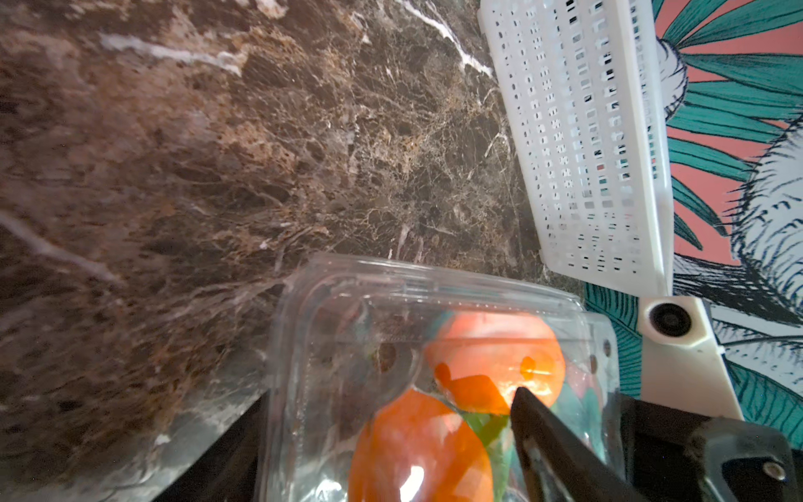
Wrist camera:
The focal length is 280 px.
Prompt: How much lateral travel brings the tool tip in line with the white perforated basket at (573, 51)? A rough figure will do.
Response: 13 centimetres right

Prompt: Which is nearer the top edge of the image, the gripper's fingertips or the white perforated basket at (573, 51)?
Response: the white perforated basket at (573, 51)

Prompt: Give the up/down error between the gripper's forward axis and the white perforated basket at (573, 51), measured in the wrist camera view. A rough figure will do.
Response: 11 centimetres up

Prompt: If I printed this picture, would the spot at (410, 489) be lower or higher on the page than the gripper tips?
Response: lower

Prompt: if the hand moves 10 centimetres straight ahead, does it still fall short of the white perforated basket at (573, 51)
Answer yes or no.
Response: yes

